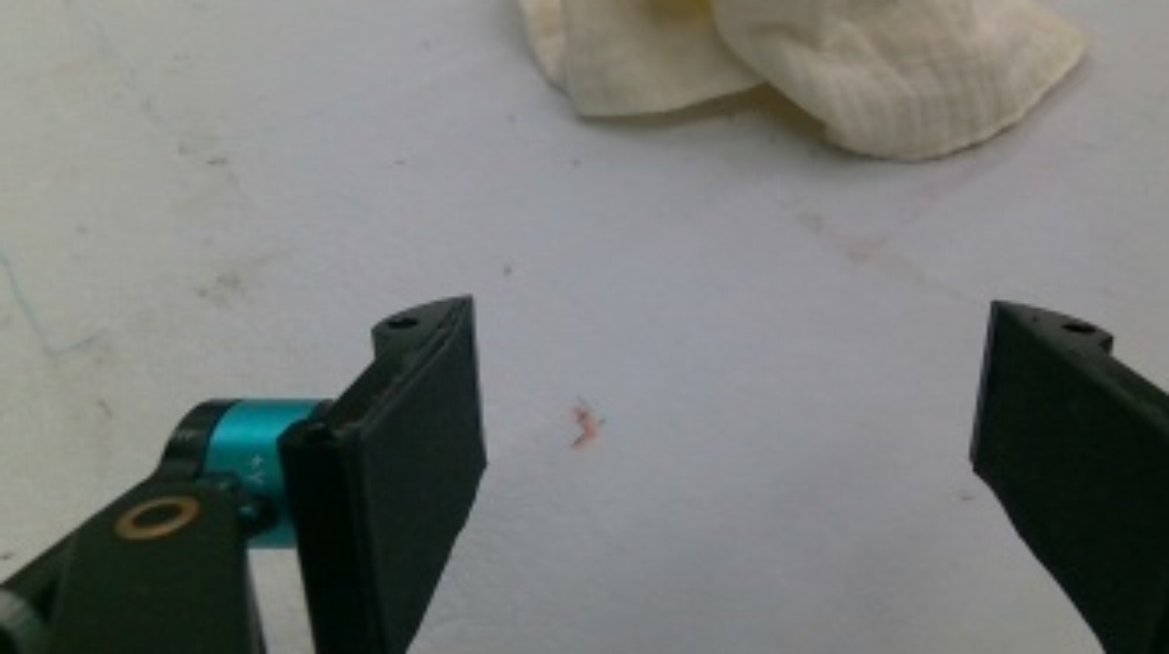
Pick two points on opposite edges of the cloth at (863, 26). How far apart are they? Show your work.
Real size ≈ 20.3 cm
Opposite edges: (526, 26), (1072, 26)
Size in the image = 1072 - 526 = 546 px
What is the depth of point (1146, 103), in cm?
26.6
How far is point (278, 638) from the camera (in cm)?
14.8
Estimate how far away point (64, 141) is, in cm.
24.2
